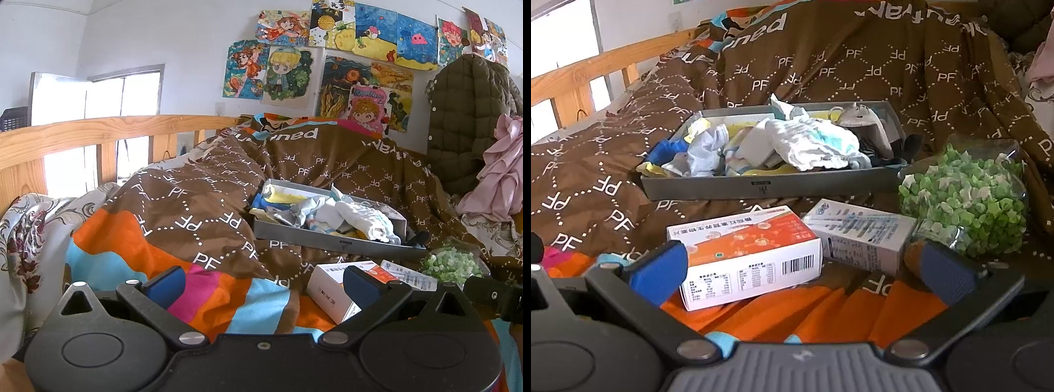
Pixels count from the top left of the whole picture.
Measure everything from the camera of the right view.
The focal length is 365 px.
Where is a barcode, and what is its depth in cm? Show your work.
Location: (797, 265)
Opposite edges: (782, 268), (813, 260)
Apparent size = sqrt((813 - 782)**2 + (268 - 260)**2) = 32 px
True size ~ 2.9 cm
Distance from the camera = focal length * true size / apparent size = 365 * 2.9 / 32 = 33.1 cm
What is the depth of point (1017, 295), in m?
0.072
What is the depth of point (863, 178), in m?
0.424
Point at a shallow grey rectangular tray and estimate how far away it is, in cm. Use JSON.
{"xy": [770, 184], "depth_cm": 43.9}
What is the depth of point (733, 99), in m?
0.761
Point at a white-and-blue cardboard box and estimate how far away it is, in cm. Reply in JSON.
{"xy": [860, 232], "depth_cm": 34.4}
